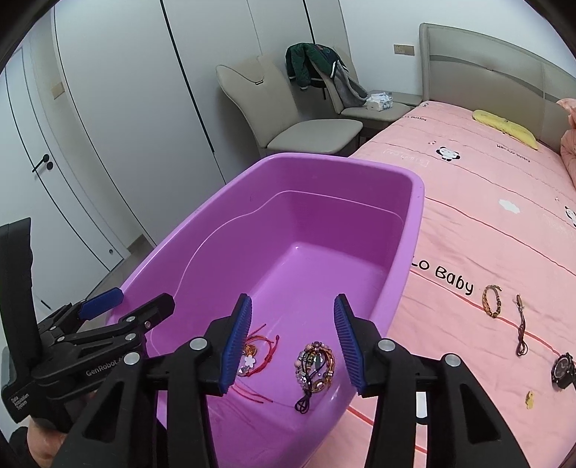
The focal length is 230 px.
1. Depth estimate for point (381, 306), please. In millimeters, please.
140 mm
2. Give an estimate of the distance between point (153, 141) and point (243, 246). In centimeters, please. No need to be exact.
86 cm
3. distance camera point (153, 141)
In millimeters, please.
853 mm
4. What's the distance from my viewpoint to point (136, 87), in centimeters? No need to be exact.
67 cm
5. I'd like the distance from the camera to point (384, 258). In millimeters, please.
353 mm
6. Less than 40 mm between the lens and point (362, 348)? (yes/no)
no
